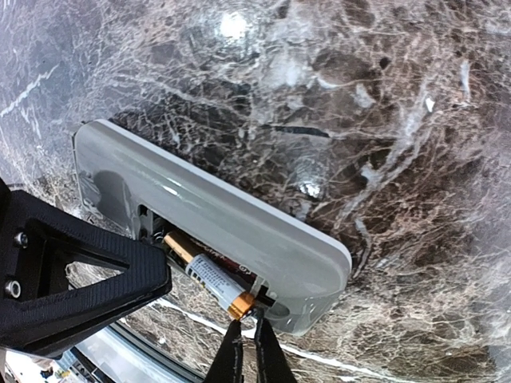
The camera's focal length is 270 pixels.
Is the battery @ (207, 276) at a distance of less than 6 cm from the tips of the gripper fingers?
Options: Yes | No
Yes
What's the distance from the claw tips to the upturned remote control @ (231, 215)?
Options: 20.8 cm | 4.6 cm | 2.2 cm | 9.8 cm
4.6 cm
